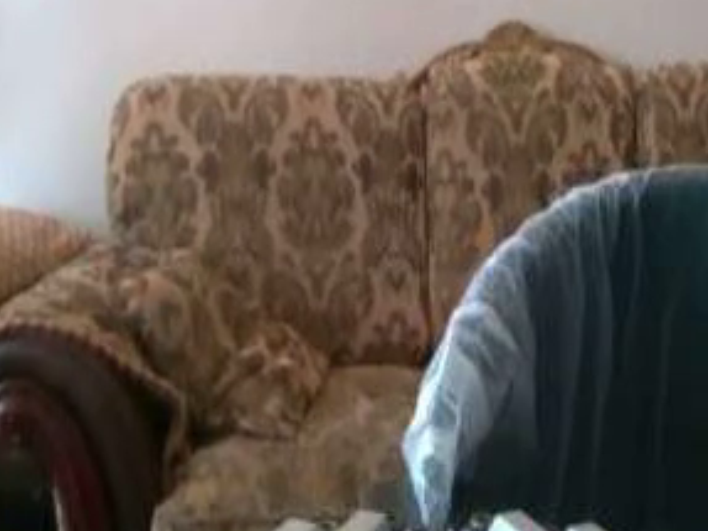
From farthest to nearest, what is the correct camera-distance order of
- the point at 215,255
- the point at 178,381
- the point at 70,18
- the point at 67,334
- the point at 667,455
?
the point at 70,18 > the point at 215,255 > the point at 178,381 > the point at 67,334 > the point at 667,455

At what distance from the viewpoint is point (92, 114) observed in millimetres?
2179

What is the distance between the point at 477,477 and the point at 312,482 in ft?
3.811

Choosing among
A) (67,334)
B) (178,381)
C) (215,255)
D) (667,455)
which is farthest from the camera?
(215,255)

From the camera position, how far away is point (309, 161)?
6.227 ft

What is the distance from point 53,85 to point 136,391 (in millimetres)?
1039

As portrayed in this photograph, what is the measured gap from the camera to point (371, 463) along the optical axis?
4.504ft

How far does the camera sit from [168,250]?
1833mm

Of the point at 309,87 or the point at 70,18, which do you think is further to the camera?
the point at 70,18

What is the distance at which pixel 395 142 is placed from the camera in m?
1.926

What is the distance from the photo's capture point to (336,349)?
1.881 m

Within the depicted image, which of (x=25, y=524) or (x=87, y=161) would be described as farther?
(x=87, y=161)

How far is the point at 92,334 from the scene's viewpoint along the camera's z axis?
53.62 inches

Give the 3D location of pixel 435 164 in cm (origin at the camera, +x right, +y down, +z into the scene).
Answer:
(19.7, -18.7, 194.4)

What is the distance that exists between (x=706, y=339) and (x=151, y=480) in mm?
1242

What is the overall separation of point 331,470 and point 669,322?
1.151m

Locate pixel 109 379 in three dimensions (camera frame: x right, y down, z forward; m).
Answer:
(-0.406, 0.139, 1.349)

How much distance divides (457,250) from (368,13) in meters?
0.592

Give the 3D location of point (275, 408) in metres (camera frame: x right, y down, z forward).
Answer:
(-0.146, 0.196, 1.490)

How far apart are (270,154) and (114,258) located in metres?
0.393

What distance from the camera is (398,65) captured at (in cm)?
219.6

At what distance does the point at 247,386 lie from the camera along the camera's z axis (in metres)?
1.507

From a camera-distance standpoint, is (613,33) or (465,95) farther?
(613,33)
